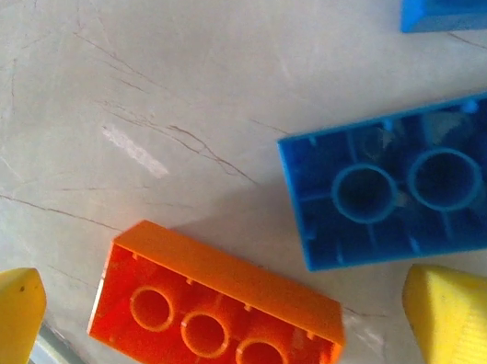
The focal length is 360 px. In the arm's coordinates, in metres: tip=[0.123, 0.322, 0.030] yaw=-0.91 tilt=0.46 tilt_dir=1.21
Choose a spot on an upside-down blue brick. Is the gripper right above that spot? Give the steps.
Upside-down blue brick: at (405, 184)
Going straight down, the gripper lands at: (225, 280)
Error right in the picture ≈ 0.042 m
Error up in the picture ≈ 0.027 m
Picture right, in the arm's axes = (cos(yaw), sin(yaw)) = (cos(-0.91), sin(-0.91)) = (0.614, -0.790)
Picture up, in the arm's axes = (-sin(yaw), cos(yaw)) = (0.790, 0.614)
Move = error right * picture right + error up * picture up = 0.042 * (0.614, -0.790) + 0.027 * (0.790, 0.614) = (0.047, -0.017) m
Target = tip + move = (0.123, 0.322) + (0.047, -0.017) = (0.170, 0.305) m
Length of the move = sqrt(0.047^2 + (-0.017)^2) = 0.050 m
Lined up (within 0.02 m)? 0.050 >= 0.02, so no
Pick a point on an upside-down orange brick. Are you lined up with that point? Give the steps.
Upside-down orange brick: at (212, 314)
Going straight down, the gripper lands at: (225, 280)
Error right in the picture ≈ -0.003 m
Error up in the picture ≈ -0.008 m
Picture right, in the arm's axes = (cos(yaw), sin(yaw)) = (cos(-0.91), sin(-0.91)) = (0.614, -0.790)
Picture up, in the arm's axes = (-sin(yaw), cos(yaw)) = (0.790, 0.614)
Move = error right * picture right + error up * picture up = -0.003 * (0.614, -0.790) + (-0.008) * (0.790, 0.614) = (-0.008, -0.003) m
Target = tip + move = (0.123, 0.322) + (-0.008, -0.003) = (0.115, 0.319) m
Length of the move = sqrt((-0.008)^2 + (-0.003)^2) = 0.009 m
Lined up (within 0.02 m)? 0.009 < 0.02, so yes
